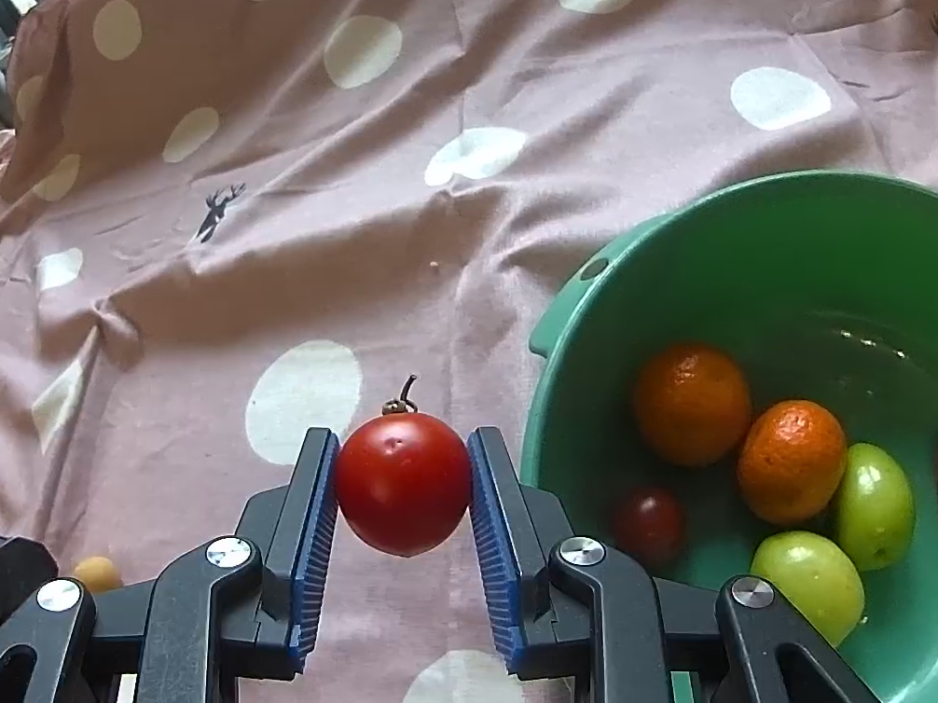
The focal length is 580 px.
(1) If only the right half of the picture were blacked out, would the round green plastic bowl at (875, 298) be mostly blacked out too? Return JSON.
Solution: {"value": "yes"}
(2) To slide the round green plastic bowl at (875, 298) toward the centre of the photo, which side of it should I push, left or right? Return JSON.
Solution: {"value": "right"}
